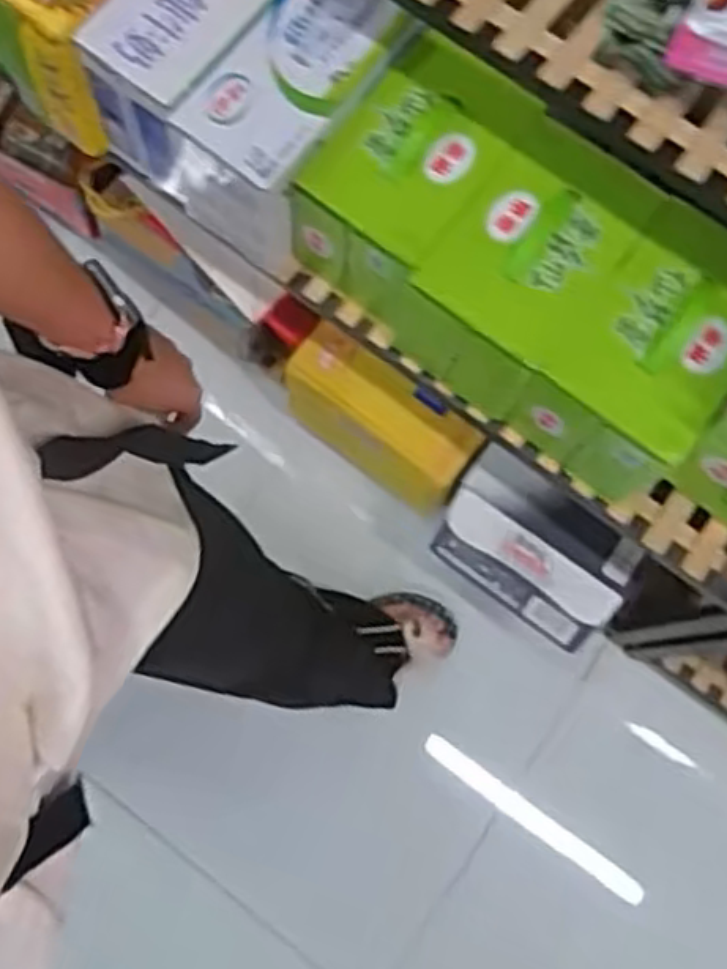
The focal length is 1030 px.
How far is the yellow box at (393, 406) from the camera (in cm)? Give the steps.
Edge pixels: (291, 353), (458, 478)
True size ≈ 26.8 cm
Size in the image = sqrt((458 - 291)^2 + (478 - 353)^2) = 209 px
Distance = focal length * true size / size in the image = 1030 * 26.8 / 209 = 132.1 cm
